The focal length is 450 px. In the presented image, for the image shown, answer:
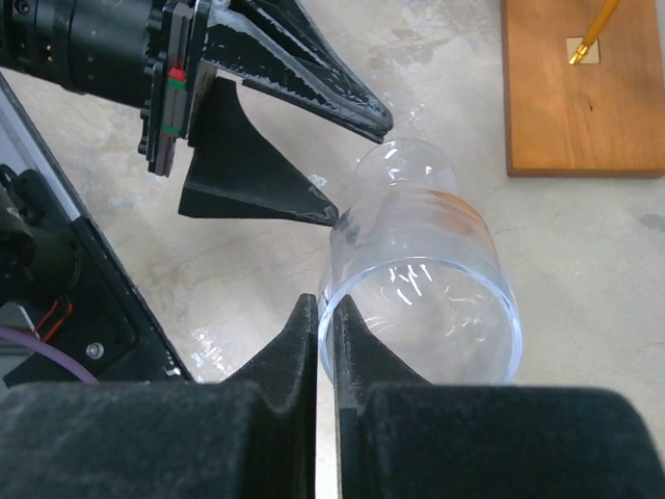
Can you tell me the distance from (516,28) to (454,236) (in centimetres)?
32.6

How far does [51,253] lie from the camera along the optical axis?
1.146 feet

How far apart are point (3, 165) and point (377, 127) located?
1.315 ft

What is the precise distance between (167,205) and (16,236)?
135 mm

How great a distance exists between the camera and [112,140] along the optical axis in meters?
0.425

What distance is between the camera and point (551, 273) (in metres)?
0.354

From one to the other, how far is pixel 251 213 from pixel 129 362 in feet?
0.730

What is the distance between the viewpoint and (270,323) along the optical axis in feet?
1.212

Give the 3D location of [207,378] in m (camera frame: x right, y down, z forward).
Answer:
(-0.102, 0.105, 0.365)

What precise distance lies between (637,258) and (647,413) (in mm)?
116

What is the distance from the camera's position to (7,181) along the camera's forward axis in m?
0.410

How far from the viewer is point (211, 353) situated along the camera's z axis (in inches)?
14.54

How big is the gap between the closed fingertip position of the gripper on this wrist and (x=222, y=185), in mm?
98

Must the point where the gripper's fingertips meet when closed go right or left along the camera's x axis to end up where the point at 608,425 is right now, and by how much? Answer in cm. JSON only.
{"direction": "right", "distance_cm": 2.2}

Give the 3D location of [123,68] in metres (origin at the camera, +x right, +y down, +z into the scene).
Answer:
(-0.088, -0.076, 0.189)

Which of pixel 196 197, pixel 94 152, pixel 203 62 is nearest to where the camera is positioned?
pixel 203 62

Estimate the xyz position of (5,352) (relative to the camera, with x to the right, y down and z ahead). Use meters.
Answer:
(-0.281, 0.089, 0.381)

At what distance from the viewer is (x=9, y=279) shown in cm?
29.6

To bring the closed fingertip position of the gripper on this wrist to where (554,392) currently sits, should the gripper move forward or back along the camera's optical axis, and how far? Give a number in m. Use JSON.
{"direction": "back", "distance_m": 0.115}

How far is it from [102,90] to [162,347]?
0.233 m

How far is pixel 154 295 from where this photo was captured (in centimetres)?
38.6

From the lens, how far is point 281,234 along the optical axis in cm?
38.6

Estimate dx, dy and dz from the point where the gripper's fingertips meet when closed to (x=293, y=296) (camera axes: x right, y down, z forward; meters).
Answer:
(-0.030, 0.021, 0.223)

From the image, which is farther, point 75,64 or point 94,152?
point 94,152

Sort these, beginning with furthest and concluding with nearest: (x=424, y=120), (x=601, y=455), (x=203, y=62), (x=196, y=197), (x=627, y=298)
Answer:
(x=424, y=120) → (x=627, y=298) → (x=196, y=197) → (x=203, y=62) → (x=601, y=455)

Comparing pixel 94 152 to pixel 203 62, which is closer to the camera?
pixel 203 62

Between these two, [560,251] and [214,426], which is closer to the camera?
[214,426]
